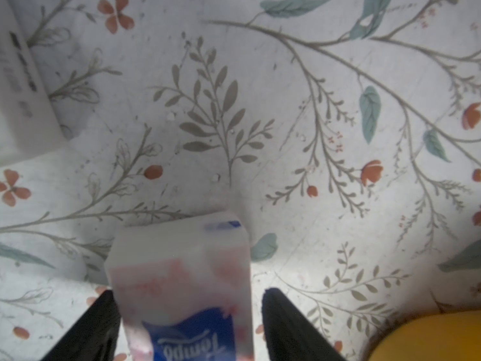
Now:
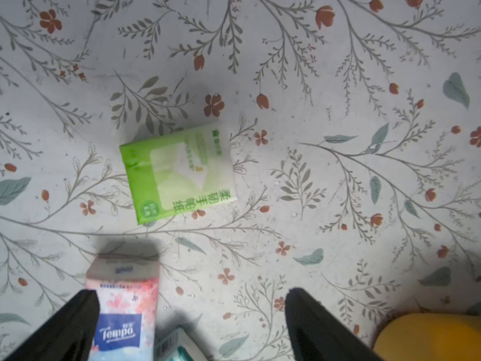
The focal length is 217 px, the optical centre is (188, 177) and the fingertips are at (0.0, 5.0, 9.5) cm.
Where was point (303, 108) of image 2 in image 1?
out of view
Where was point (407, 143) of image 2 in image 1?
[436, 9]
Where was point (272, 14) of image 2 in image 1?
out of view
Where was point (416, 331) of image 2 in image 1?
[430, 340]
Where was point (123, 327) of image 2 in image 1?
out of view
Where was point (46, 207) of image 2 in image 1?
out of view
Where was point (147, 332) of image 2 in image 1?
out of view
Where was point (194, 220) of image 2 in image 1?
[10, 208]
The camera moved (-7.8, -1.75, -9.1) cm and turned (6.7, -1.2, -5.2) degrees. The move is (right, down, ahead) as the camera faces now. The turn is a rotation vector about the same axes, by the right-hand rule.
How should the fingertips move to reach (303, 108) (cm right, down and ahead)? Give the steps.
Same point in image 1: out of view, so can't triangulate
Depth by eye ≈ 17.4 cm
Right of the camera ≈ 9.3 cm
Down from the camera ≈ -5.2 cm
Offset = (right, down, depth) - fingertips = (9.3, -5.2, 17.4) - (0.0, 5.0, 9.5) = (9.3, -10.2, 7.9) cm
Between the fingers? no
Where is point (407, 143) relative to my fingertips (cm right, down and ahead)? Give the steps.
Same point in image 1: (436, 9)
Lens distortion: small
Without the rotation = (436, 9) rotated by (-6.7, 1.2, 5.2) degrees = (440, 64)
Parallax in y = 64 - 143 = -79 px
Pixels from centre = 64 - 177 = -113 px
Depth = (focal length × move down - pixels from centre × move ahead) / parallax = (217 × (-1.75) - (-113) × (-9.1)) / (-79) = (-379.75 - 1028.3) / (-79) = -1408.05 / (-79) = 17.8 cm
Right of the camera ≈ 18.1 cm
Down from the camera ≈ -2.6 cm
Offset = (right, down, depth) - fingertips = (18.1, -2.6, 17.8) - (0.0, 5.0, 9.5) = (18.1, -7.6, 8.3) cm
Between the fingers? no
